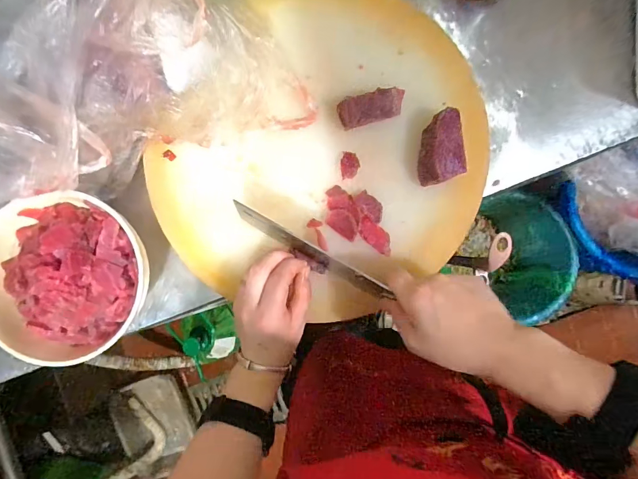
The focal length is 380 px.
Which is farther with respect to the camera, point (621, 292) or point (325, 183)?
point (621, 292)

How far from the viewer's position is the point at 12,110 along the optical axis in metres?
0.288

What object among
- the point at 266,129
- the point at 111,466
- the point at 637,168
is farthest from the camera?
the point at 111,466

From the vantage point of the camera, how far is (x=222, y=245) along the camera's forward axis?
0.402 meters

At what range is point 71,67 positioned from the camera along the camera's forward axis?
30.1 centimetres

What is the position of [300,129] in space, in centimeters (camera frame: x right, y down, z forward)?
(-2.0, -11.7, 40.4)

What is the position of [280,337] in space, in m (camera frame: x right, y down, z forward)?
(-0.036, 0.091, 0.352)

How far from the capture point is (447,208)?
398 mm

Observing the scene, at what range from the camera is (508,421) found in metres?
0.355

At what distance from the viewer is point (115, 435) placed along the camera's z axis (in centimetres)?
118.1

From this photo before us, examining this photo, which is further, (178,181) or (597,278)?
(597,278)

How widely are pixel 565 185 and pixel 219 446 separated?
864 millimetres

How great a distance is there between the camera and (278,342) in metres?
0.353

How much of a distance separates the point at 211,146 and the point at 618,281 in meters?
1.152

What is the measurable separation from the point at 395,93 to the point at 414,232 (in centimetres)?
14.1

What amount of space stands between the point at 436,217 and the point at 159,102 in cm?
29.5

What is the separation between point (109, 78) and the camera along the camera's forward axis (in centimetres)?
32.2

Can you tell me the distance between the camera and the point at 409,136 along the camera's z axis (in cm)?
39.5

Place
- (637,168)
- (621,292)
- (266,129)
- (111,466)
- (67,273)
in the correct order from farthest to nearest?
(111,466)
(621,292)
(637,168)
(266,129)
(67,273)

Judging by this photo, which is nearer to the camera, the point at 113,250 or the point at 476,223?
the point at 113,250

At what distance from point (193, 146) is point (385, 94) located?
20.5cm

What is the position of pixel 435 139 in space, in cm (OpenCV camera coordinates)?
(11.3, -9.7, 36.9)

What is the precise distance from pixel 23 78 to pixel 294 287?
28.7cm
